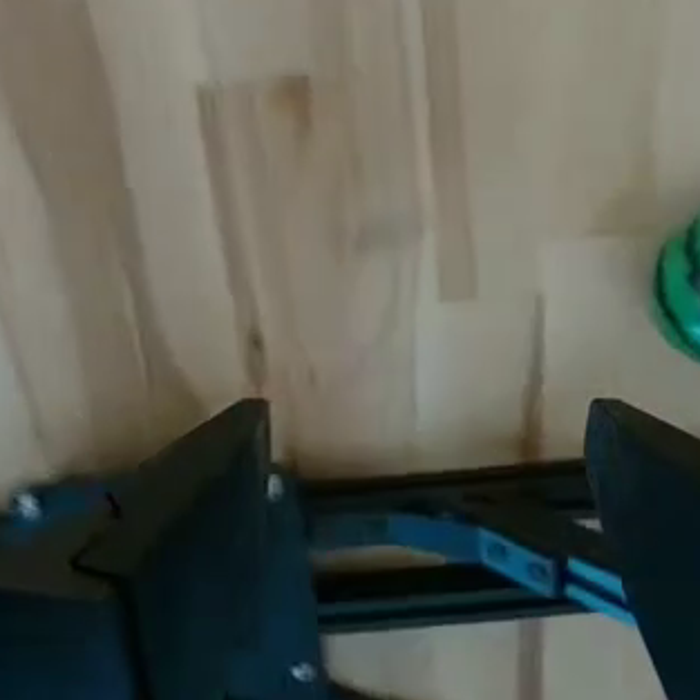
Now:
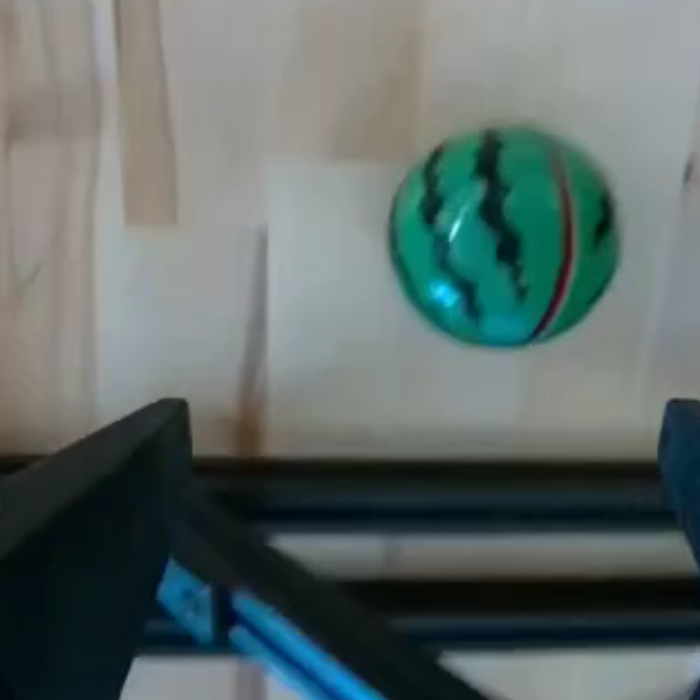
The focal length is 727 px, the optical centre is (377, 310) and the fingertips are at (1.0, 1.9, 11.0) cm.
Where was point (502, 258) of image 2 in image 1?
out of view
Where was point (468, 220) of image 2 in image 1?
out of view
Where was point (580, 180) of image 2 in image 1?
out of view
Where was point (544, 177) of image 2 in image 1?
out of view
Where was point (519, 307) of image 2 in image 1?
out of view
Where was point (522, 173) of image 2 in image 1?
out of view
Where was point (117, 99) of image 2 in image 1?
[433, 218]
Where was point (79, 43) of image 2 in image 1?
[406, 182]
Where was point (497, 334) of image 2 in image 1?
out of view
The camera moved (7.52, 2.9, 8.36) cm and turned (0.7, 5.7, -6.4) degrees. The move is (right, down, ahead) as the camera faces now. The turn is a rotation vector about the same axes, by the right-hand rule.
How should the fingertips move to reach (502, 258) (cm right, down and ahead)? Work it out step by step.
Match in image 1: out of view, so can't triangulate
Estimated depth ≈ 18.2 cm
Right of the camera = (x − centre x) × depth / focal length = (502 − 377) × 18.2 / 727 = 3.1 cm
Down from the camera = (y − centre y) × depth / focal length = (258 − 310) × 18.2 / 727 = -1.3 cm
Offset = (right, down, depth) − fingertips = (3.1, -1.3, 18.2) − (1.0, 1.9, 11.0) = (2.1, -3.2, 7.2) cm
Is that point where the fingertips would close? no
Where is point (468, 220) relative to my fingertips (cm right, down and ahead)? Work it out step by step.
Match in image 1: out of view, so can't triangulate
Estimated depth ≈ 18.2 cm
Right of the camera = (x − centre x) × depth / focal length = (468 − 377) × 18.2 / 727 = 2.3 cm
Down from the camera = (y − centre y) × depth / focal length = (220 − 310) × 18.2 / 727 = -2.3 cm
Offset = (right, down, depth) − fingertips = (2.3, -2.3, 18.2) − (1.0, 1.9, 11.0) = (1.3, -4.2, 7.2) cm
Is that point where the fingertips would close? no
